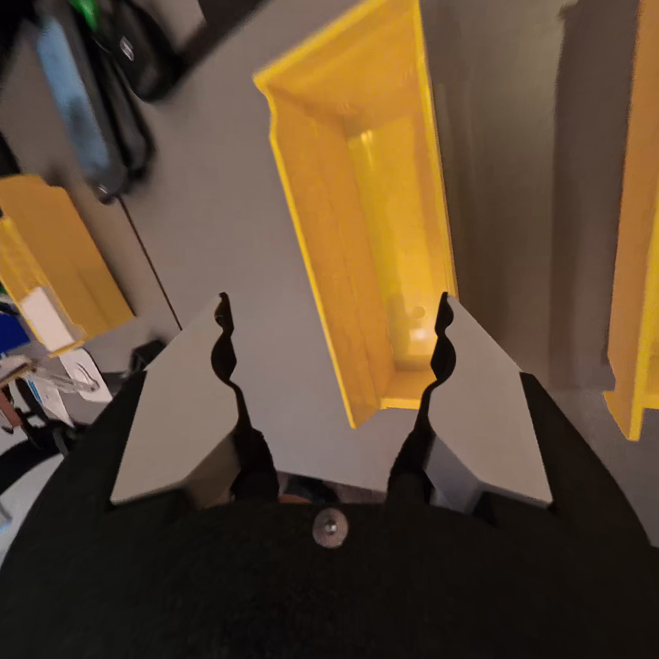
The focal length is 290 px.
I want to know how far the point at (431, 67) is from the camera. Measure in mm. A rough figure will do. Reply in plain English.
In camera coordinates, the point at (431, 67) has a depth of 223 mm.

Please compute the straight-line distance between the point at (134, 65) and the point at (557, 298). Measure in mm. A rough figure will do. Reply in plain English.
The segment joining the point at (134, 65) and the point at (557, 298) has a length of 483 mm.

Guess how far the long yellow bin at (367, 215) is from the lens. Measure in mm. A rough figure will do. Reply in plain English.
The depth of the long yellow bin at (367, 215) is 292 mm.

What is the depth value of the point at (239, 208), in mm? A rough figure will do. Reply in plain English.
Seen from the camera, the point at (239, 208) lies at a depth of 362 mm.

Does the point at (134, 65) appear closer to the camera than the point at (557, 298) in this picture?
No.

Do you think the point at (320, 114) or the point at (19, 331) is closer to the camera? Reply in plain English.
Looking at the point at (320, 114) and the point at (19, 331), the camera sits closer to the point at (320, 114).

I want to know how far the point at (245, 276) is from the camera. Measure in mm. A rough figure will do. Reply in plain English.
Relative to the camera, the point at (245, 276) sits at a depth of 405 mm.

